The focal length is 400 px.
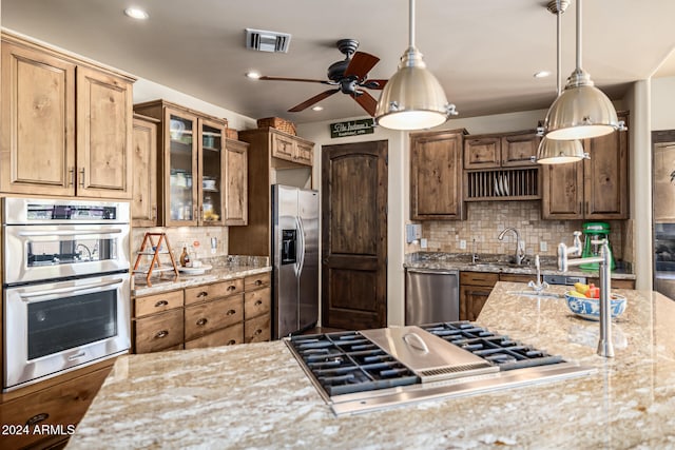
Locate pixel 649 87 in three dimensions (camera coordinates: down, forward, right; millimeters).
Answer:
(-1217, 3568, 2766)

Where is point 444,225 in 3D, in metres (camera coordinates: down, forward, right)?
(0.00, 5.06, 1.35)

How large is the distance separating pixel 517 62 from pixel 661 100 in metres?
1.63

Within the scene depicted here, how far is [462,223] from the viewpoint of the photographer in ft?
16.3

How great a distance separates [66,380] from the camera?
2385 millimetres

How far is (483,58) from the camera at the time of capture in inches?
124

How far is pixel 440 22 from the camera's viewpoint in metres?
2.58

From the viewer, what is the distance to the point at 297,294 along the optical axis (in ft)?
15.2

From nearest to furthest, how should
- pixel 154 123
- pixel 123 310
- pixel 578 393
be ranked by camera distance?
pixel 578 393 → pixel 123 310 → pixel 154 123

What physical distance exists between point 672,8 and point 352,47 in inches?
77.1

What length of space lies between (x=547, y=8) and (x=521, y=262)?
2830mm

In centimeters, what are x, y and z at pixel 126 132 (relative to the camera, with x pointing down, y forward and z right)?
(-64, 278, -146)

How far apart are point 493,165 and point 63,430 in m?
4.39

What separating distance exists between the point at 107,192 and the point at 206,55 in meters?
1.28

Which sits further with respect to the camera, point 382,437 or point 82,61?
point 82,61

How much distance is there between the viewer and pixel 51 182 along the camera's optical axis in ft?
7.60

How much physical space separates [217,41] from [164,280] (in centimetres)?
187

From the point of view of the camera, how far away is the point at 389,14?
8.14 ft

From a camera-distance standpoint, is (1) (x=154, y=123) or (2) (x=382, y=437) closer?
(2) (x=382, y=437)

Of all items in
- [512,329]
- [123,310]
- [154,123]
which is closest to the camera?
[512,329]

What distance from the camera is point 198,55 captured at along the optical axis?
10.1 feet

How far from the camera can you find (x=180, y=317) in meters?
3.15
